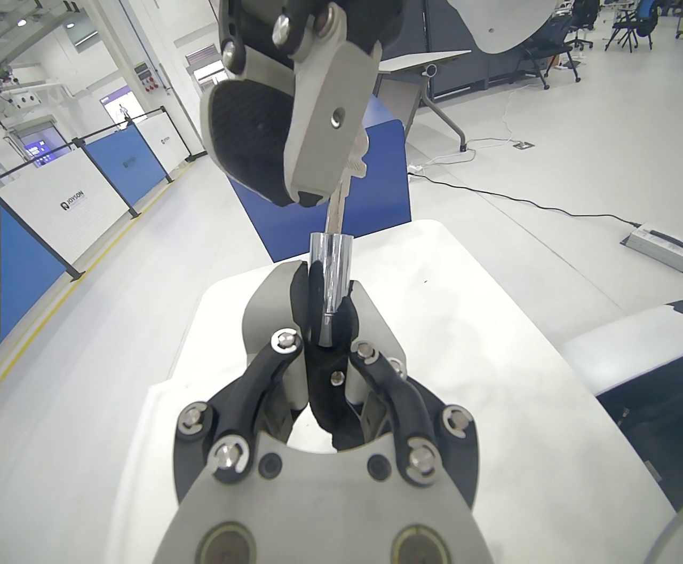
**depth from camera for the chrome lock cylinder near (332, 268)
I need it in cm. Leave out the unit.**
10.8

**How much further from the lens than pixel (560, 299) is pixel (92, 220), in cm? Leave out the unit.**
201.6

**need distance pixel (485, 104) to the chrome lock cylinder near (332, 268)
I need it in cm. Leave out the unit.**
412.9

